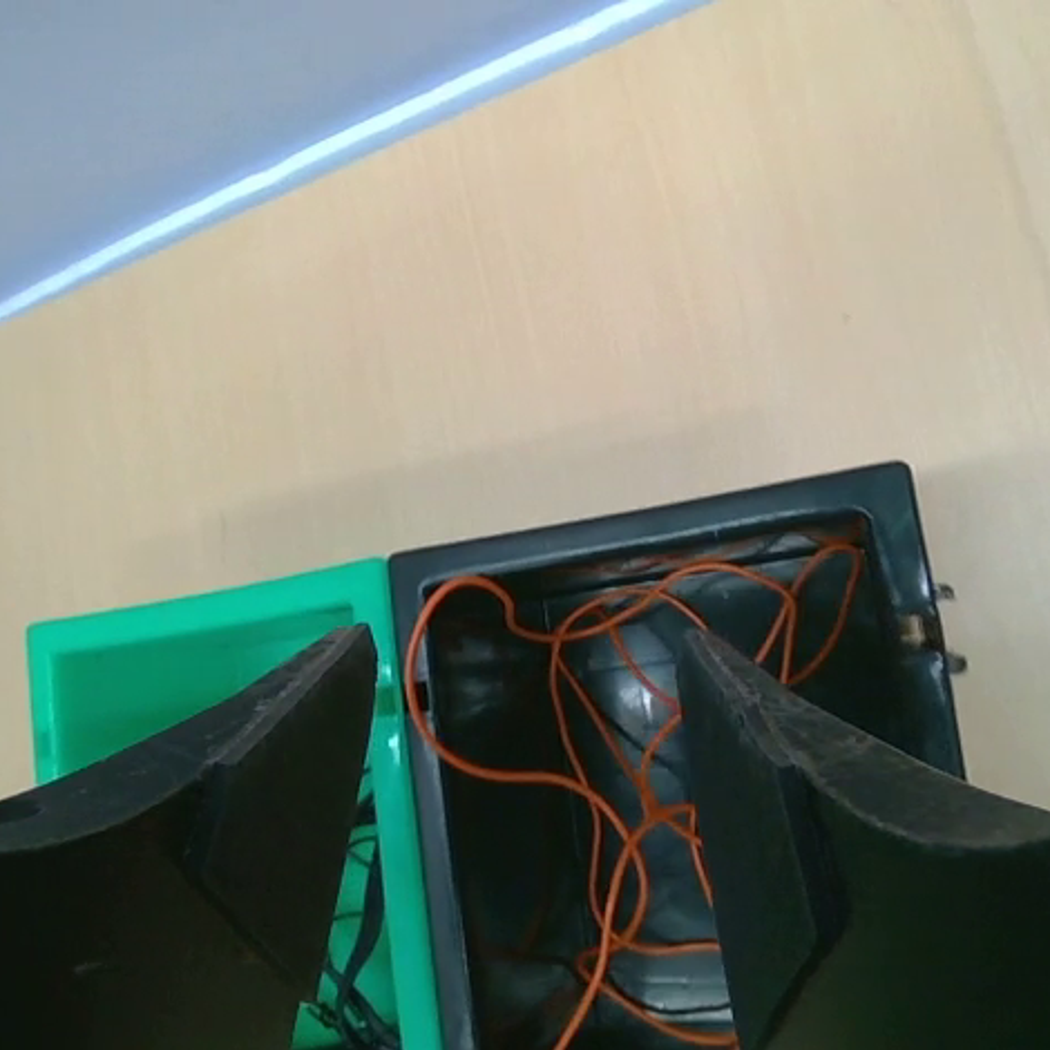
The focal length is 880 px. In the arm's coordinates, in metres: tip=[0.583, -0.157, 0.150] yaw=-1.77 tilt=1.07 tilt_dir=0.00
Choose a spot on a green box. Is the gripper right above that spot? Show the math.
Green box: pixel (117, 675)
Spot straight below the gripper: (675, 656)
Gap right in the picture ≈ -0.152 m
Gap up in the picture ≈ -0.004 m
Picture right, in the arm's axes = (cos(yaw), sin(yaw)) = (cos(-1.77), sin(-1.77)) = (-0.198, -0.980)
Picture up, in the arm's axes = (-sin(yaw), cos(yaw)) = (0.980, -0.198)
Move = gap right × picture right + gap up × picture up = -0.152 × (-0.198, -0.980) + (-0.004) × (0.980, -0.198) = (0.026, 0.150) m
Goal = tip + move = (0.583, -0.157) + (0.026, 0.150) = (0.609, -0.007) m
Distance to move = √(0.026² + 0.150²) = 0.152 m
Lined up (within 0.02 m)? 0.152 ≥ 0.02, so no
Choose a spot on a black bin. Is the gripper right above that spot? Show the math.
Black bin: pixel (503, 847)
Spot straight below the gripper: (675, 656)
Gap right in the picture ≈ -0.030 m
Gap up in the picture ≈ -0.046 m
Picture right, in the arm's axes = (cos(yaw), sin(yaw)) = (cos(-1.77), sin(-1.77)) = (-0.198, -0.980)
Picture up, in the arm's axes = (-sin(yaw), cos(yaw)) = (0.980, -0.198)
Move = gap right × picture right + gap up × picture up = -0.030 × (-0.198, -0.980) + (-0.046) × (0.980, -0.198) = (-0.039, 0.039) m
Goal = tip + move = (0.583, -0.157) + (-0.039, 0.039) = (0.544, -0.118) m
Distance to move = √((-0.039)² + 0.039²) = 0.055 m
Lined up (within 0.02 m)? 0.055 ≥ 0.02, so no
